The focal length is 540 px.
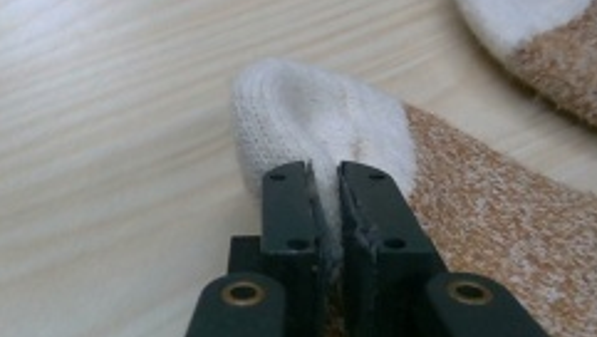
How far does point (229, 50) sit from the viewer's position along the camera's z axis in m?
0.205

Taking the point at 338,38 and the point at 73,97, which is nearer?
the point at 73,97

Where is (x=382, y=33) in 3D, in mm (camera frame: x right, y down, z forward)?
(34, -55, 218)

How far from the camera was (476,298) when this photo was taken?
0.074 m

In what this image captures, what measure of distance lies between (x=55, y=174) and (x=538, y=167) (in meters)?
0.162

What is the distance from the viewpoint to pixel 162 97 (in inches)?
7.45

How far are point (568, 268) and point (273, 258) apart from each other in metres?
0.107

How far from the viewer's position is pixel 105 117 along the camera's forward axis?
182 millimetres

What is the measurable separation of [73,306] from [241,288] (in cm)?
9.4

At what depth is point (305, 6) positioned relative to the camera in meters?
0.223

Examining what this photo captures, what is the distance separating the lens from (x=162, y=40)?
20.4 centimetres

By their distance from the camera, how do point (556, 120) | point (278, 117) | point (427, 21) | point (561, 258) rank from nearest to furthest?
point (278, 117) → point (561, 258) → point (556, 120) → point (427, 21)

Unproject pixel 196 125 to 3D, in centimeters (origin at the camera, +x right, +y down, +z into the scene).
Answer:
(-3.5, -1.5, 18.5)

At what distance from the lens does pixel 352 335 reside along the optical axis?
3.50 inches

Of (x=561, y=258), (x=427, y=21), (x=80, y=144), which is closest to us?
(x=561, y=258)

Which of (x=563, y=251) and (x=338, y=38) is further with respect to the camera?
(x=338, y=38)

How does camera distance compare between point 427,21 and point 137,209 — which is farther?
point 427,21

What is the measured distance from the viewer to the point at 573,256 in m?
0.155

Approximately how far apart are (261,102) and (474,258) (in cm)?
7.2

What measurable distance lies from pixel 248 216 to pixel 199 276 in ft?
0.079

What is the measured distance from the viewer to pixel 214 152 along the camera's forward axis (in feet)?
0.587

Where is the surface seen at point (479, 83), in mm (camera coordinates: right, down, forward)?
(69, -33, 208)

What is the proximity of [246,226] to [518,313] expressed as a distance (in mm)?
106
